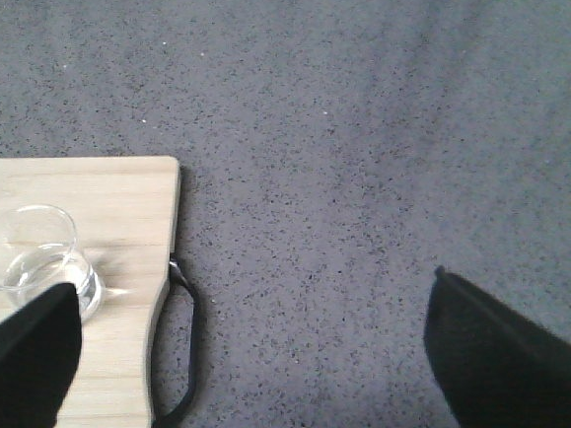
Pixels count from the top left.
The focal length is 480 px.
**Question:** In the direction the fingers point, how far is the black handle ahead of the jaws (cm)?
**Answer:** 13.1 cm

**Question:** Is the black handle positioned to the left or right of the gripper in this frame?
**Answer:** left

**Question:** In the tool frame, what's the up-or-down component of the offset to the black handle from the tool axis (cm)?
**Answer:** down: 11.4 cm

